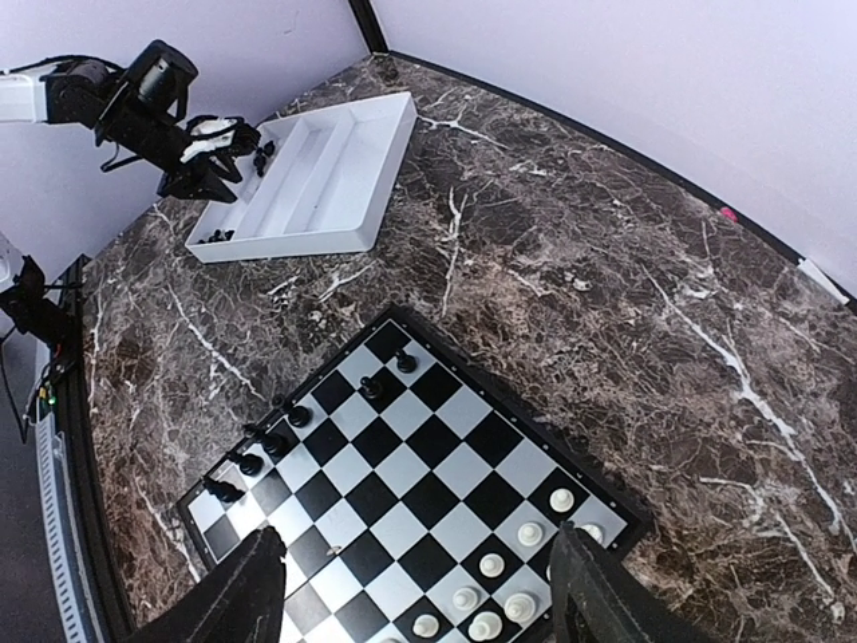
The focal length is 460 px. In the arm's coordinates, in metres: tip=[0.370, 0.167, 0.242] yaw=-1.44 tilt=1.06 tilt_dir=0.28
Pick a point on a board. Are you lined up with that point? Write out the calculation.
Board: pixel (388, 498)
Spot straight below the gripper: (501, 579)
Gap right in the picture ≈ -0.079 m
Gap up in the picture ≈ 0.063 m
Picture right, in the arm's axes = (cos(yaw), sin(yaw)) = (cos(-1.44), sin(-1.44)) = (0.130, -0.991)
Picture up, in the arm's axes = (-sin(yaw), cos(yaw)) = (0.991, 0.130)
Move = gap right * picture right + gap up * picture up = -0.079 * (0.130, -0.991) + 0.063 * (0.991, 0.130) = (0.052, 0.086) m
New position = tip + move = (0.370, 0.167) + (0.052, 0.086) = (0.422, 0.253) m
Length of the move = sqrt(0.052^2 + 0.086^2) = 0.100 m
Lined up (within 0.02 m)? 0.100 >= 0.02, so no
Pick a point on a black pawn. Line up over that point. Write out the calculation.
Black pawn: pixel (224, 492)
Spot straight below the gripper: (501, 579)
Gap right in the picture ≈ -0.224 m
Gap up in the picture ≈ 0.067 m
Picture right, in the arm's axes = (cos(yaw), sin(yaw)) = (cos(-1.44), sin(-1.44)) = (0.130, -0.991)
Picture up, in the arm's axes = (-sin(yaw), cos(yaw)) = (0.991, 0.130)
Move = gap right * picture right + gap up * picture up = -0.224 * (0.130, -0.991) + 0.067 * (0.991, 0.130) = (0.037, 0.231) m
New position = tip + move = (0.370, 0.167) + (0.037, 0.231) = (0.407, 0.398) m
Length of the move = sqrt(0.037^2 + 0.231^2) = 0.234 m
Lined up before moving (within 0.02 m)? 0.234 >= 0.02, so no
